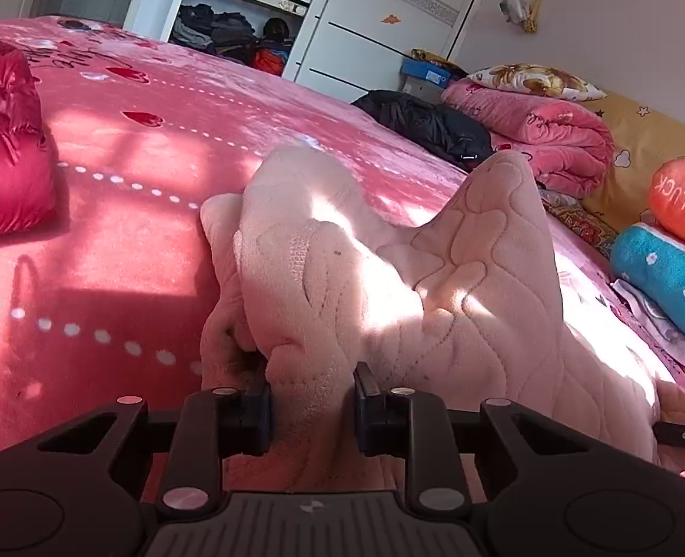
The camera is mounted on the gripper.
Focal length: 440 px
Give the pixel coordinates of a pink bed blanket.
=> (x=135, y=176)
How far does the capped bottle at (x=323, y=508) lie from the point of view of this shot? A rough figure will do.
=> Capped bottle not visible.
